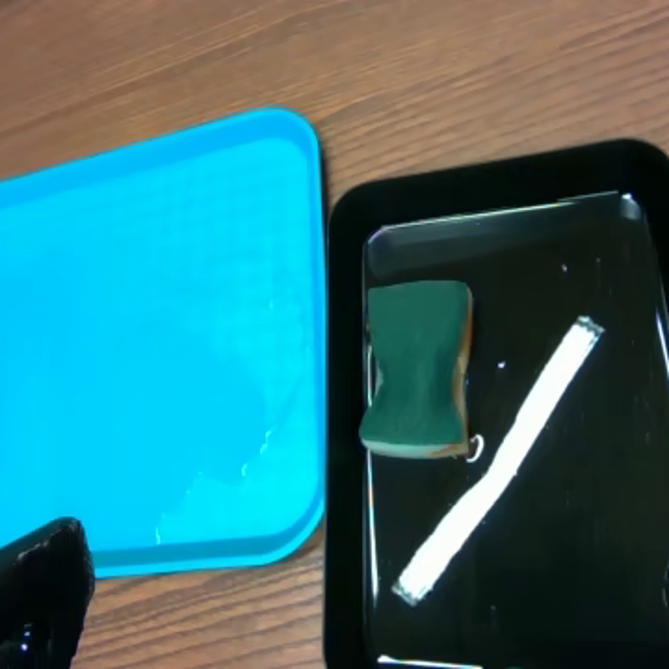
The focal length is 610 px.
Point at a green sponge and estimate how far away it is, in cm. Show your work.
Location: (417, 365)
Opposite edges: (414, 458), (417, 281)
Span in the image = sqrt((417 - 414)^2 + (458 - 281)^2) = 177 px
True span ≈ 9.5 cm
Depth = focal length * true span / span in the image = 610 * 9.5 / 177 = 32.7 cm
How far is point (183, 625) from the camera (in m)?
0.344
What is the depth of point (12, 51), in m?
0.568
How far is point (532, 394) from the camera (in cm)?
32.5
